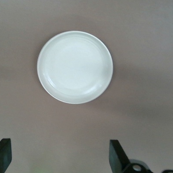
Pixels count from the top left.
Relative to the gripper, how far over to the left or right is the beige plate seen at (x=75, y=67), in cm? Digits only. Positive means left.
-2.0
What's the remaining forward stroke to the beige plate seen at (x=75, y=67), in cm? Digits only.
30.6
